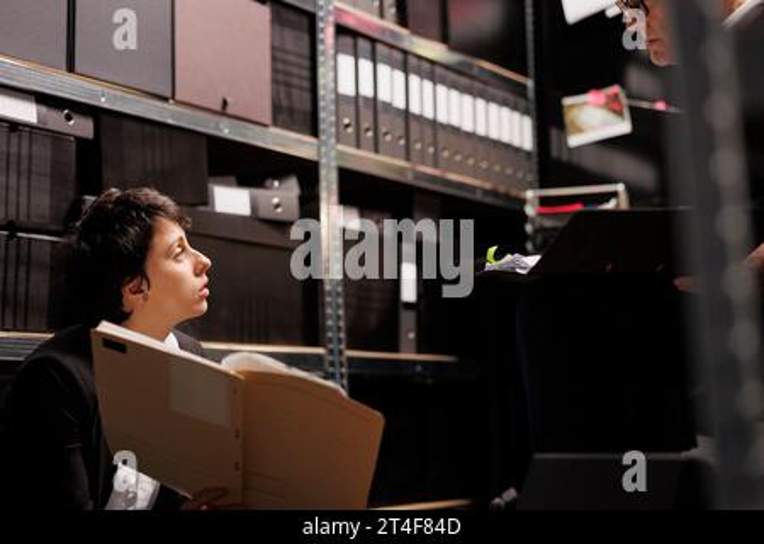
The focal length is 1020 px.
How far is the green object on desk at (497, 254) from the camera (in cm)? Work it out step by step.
Edges: (485, 255), (513, 255)
Physical span ≈ 3.1 cm
Apparent span = 513 - 485 = 28 px
Depth = focal length · physical span / apparent span = 1020 · 3.1 / 28 = 112.9 cm
